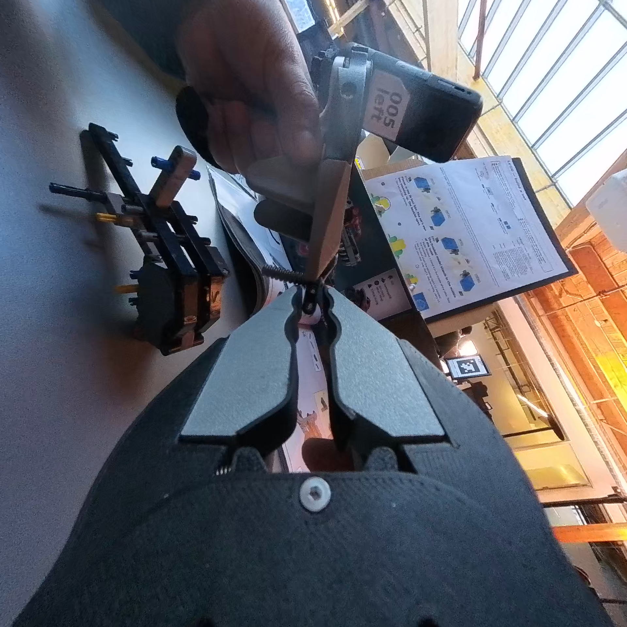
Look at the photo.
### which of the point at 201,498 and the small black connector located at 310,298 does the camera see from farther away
The small black connector located at 310,298.

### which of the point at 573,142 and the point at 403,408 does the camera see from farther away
The point at 573,142.

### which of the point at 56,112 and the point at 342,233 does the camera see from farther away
The point at 342,233.

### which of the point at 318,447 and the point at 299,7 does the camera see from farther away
The point at 299,7.

